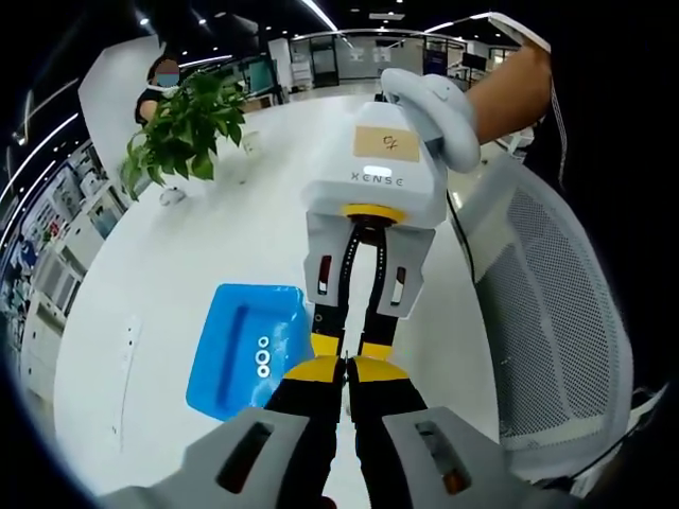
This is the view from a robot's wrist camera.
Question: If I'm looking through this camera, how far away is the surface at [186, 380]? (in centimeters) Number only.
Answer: 22.3

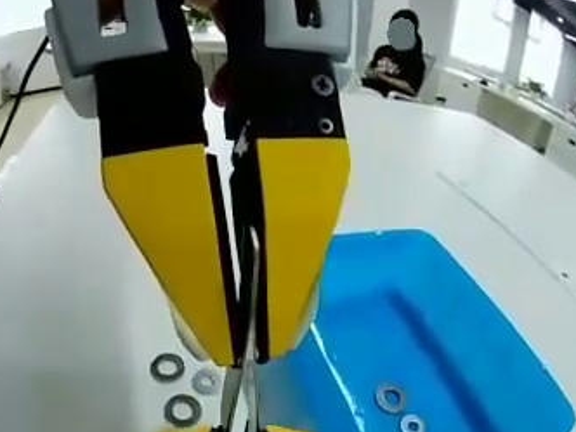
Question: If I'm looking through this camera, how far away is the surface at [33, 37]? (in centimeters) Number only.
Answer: 319.2

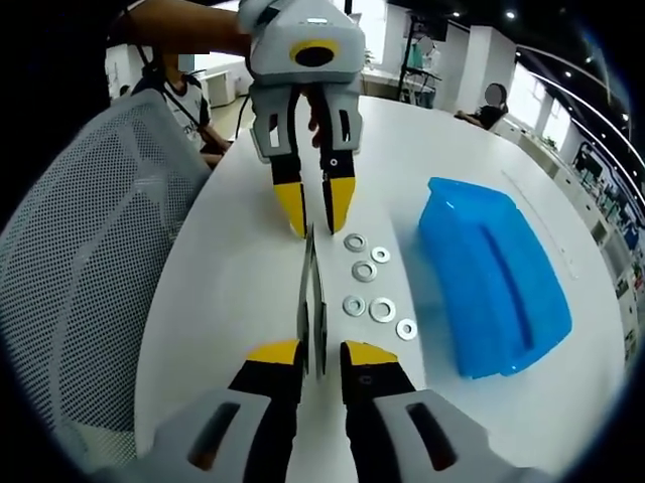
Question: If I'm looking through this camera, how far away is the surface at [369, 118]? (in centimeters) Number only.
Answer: 41.9

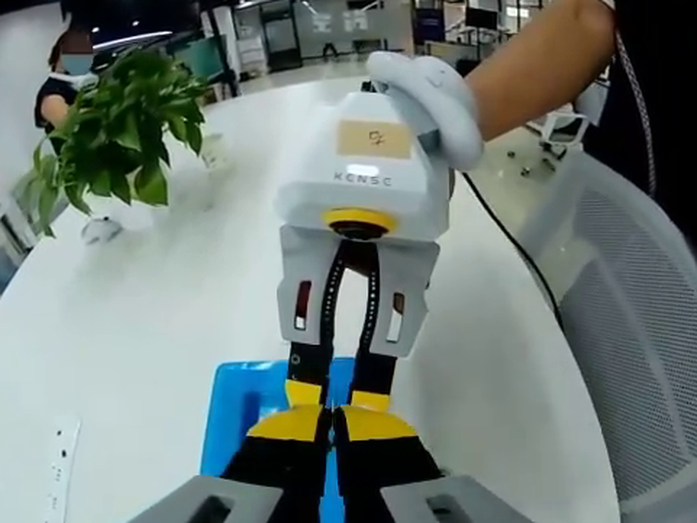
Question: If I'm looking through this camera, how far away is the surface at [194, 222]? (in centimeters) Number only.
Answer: 49.7

